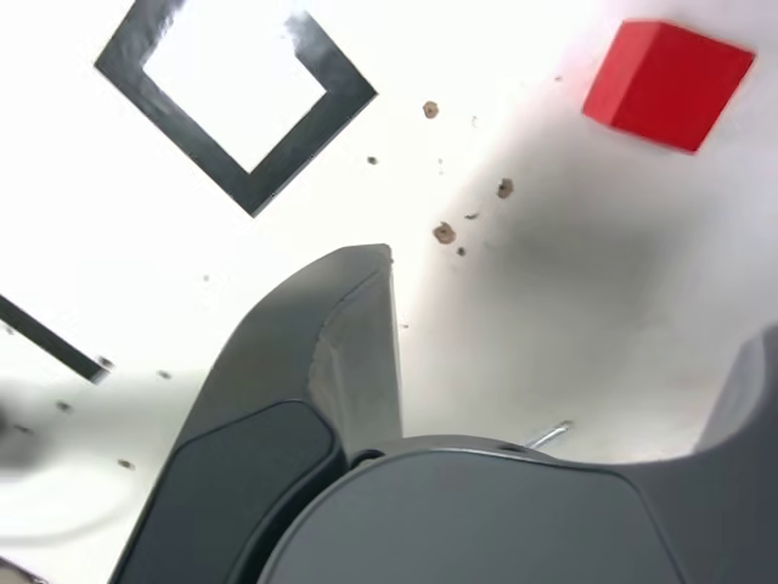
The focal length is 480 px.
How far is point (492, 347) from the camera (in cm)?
29.4
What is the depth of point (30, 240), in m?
0.286
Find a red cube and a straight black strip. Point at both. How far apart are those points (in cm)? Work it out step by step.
Red cube: pixel (665, 82), depth: about 18.3 cm
Straight black strip: pixel (33, 329), depth: about 31.9 cm
Offset across the image: about 36.4 cm
Depth offset = 31.9 - 18.3 = 13.6 cm
Distance = sqrt(offset across the image^2 + depth offset^2) = sqrt(36.4^2 + 13.6^2) = 38.9 cm
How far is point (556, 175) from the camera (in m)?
0.241
